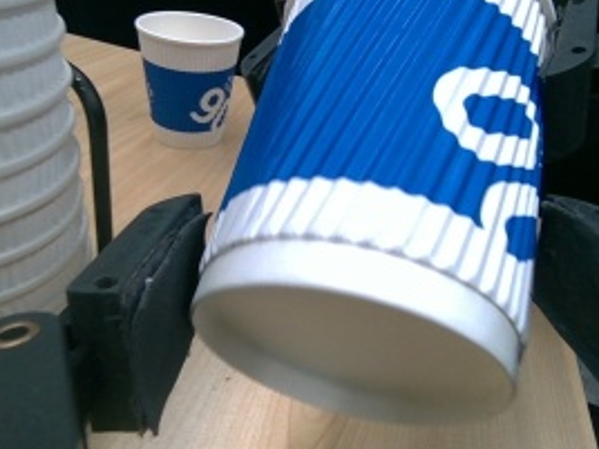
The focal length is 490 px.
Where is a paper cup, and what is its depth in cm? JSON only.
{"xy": [360, 304], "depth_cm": 5.9}
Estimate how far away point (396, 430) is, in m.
0.21
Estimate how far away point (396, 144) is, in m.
0.07
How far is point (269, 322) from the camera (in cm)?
6.9
